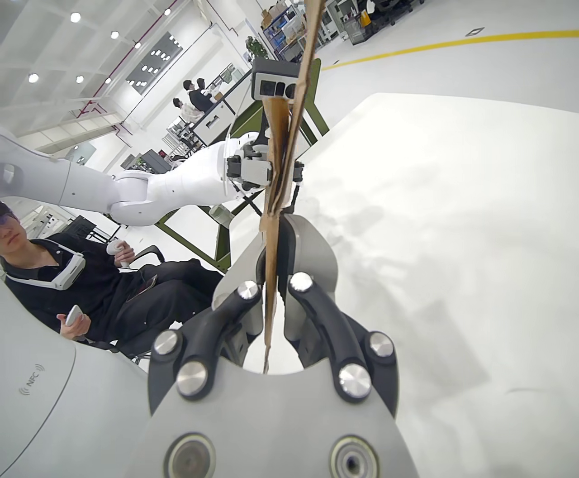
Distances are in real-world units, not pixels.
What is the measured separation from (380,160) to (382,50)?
3.612 m

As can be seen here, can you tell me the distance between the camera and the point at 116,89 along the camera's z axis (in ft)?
16.618

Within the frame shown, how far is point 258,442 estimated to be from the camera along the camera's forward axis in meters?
0.048

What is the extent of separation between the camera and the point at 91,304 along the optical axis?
851 millimetres

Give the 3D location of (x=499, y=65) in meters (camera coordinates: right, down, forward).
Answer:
(1.511, -1.154, 1.297)

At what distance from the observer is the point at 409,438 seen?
0.183 metres

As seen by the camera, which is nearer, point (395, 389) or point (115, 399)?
point (395, 389)

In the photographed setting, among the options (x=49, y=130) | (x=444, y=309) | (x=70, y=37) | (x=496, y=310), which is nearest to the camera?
(x=496, y=310)

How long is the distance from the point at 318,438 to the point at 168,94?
6.815 metres

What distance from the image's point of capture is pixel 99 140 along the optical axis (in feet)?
16.532

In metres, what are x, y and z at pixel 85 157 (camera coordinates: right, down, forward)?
(-4.555, -1.818, 4.977)

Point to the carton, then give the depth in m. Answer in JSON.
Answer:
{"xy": [282, 149], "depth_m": 0.088}

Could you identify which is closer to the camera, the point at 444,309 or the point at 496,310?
the point at 496,310

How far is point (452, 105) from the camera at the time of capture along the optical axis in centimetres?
37.5

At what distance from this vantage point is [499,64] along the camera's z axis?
1.301 m

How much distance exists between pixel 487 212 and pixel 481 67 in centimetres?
206.7

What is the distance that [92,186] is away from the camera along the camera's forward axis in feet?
1.378

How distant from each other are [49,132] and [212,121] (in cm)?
512.6
